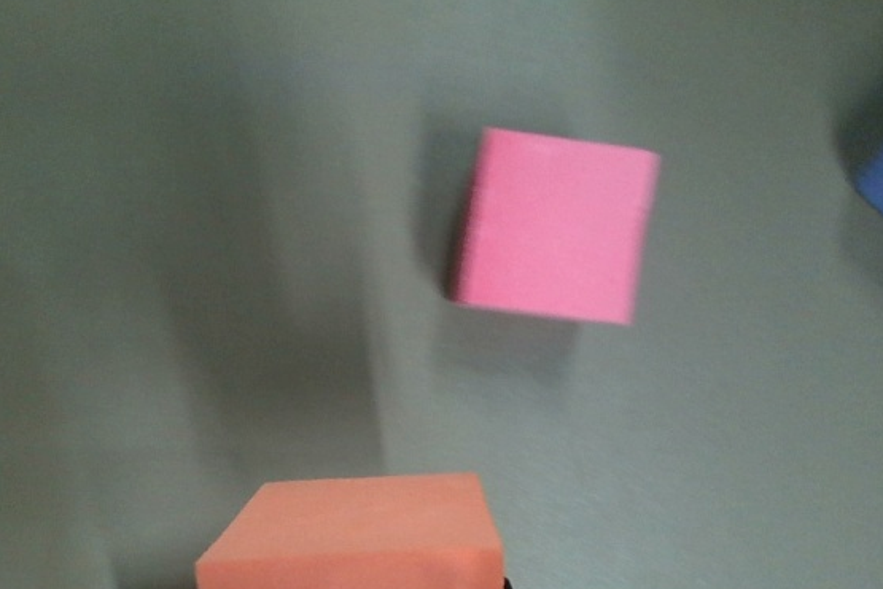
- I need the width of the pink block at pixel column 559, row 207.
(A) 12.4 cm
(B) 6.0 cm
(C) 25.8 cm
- (B) 6.0 cm
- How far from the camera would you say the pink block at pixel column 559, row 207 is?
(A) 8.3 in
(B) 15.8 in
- (A) 8.3 in
